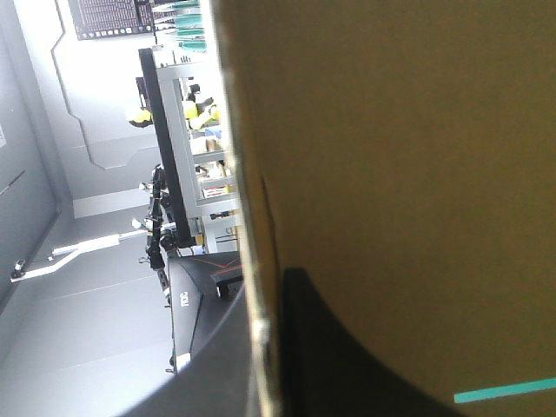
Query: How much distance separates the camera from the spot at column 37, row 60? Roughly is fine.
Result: I'd estimate 140 inches.
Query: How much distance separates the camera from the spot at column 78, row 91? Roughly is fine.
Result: I'd estimate 143 inches.
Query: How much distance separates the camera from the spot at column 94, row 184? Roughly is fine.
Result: I'd estimate 147 inches.
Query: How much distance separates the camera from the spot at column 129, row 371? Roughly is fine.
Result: I'd estimate 95 inches.
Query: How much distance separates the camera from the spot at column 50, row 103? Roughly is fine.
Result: I'd estimate 142 inches.
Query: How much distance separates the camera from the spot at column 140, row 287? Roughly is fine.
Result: I'd estimate 120 inches.
